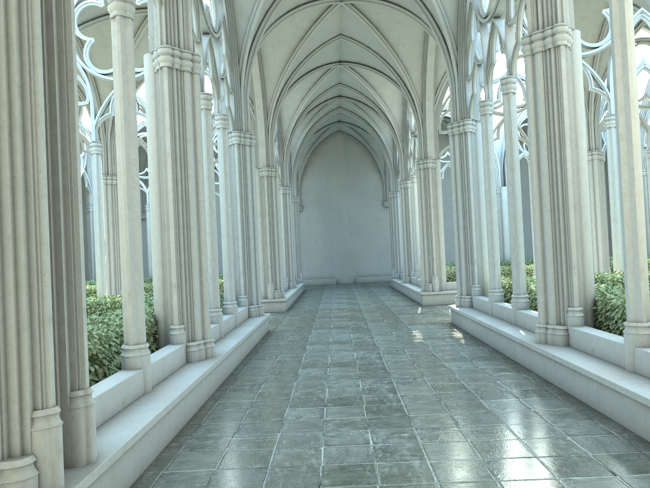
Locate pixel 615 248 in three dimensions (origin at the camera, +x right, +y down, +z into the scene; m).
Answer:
(5.83, 0.08, 11.30)

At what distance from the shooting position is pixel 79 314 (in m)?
3.40

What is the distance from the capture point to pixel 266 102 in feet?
51.9

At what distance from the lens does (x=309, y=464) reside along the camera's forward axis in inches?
164

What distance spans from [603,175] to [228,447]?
1464cm

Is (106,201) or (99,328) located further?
(106,201)

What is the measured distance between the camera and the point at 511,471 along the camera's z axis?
3.86 m

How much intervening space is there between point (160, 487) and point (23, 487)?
47.4 inches

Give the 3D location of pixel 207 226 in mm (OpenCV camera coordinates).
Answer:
(-1775, -263, 8484)

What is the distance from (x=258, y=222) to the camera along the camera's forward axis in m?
16.0

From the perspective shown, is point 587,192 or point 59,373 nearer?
point 59,373

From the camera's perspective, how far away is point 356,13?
1419 centimetres

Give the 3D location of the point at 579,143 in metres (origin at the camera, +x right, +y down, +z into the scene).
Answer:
(3.02, -1.18, 6.66)

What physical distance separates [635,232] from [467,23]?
23.2 ft

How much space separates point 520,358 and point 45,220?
6.10 metres

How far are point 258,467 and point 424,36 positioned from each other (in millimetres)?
13251

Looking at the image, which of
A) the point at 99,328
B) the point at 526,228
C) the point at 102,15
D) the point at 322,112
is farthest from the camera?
the point at 526,228

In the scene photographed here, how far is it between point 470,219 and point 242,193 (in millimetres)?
4536

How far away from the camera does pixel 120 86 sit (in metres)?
5.15

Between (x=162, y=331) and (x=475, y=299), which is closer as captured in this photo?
(x=162, y=331)

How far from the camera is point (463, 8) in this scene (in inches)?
429

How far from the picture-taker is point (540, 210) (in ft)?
22.1

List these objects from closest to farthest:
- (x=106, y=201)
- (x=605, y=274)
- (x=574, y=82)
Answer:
(x=574, y=82), (x=605, y=274), (x=106, y=201)
